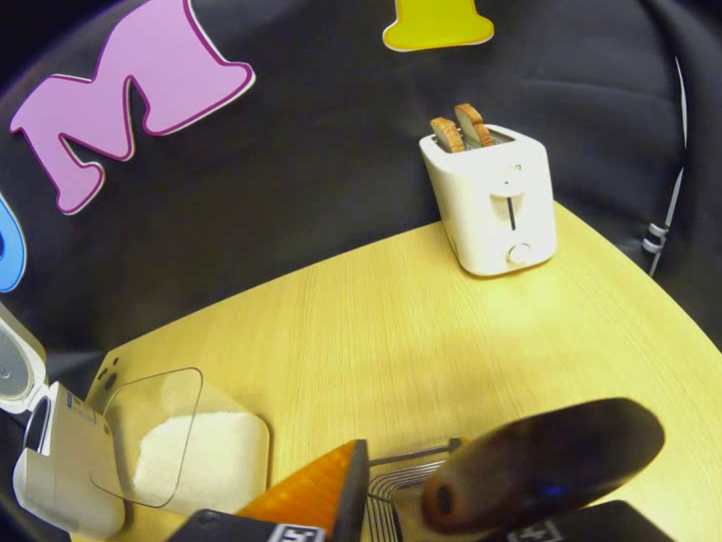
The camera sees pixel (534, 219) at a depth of 30.2 cm.
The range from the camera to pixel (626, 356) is 20.4 cm.
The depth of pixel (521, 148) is 27.6 cm.
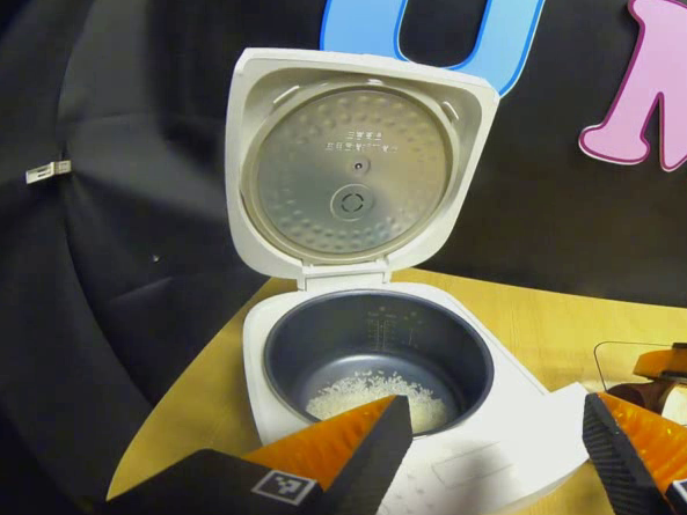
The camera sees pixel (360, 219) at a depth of 36.8 cm.
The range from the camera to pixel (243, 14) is 43.9 cm.
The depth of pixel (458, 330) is 35.2 cm.
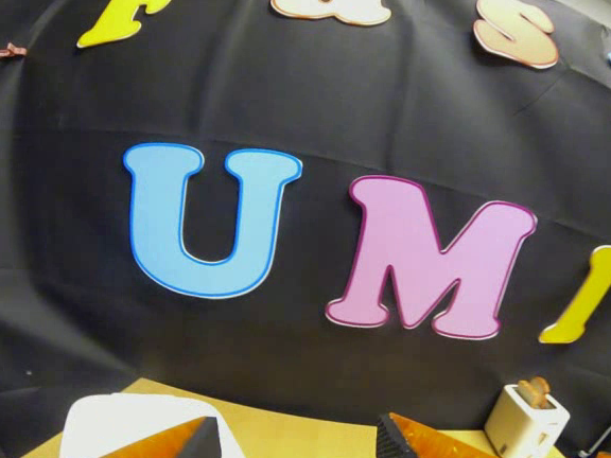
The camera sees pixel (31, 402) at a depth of 55.1 cm.
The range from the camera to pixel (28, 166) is 57.9 cm.
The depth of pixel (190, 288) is 60.5 cm.
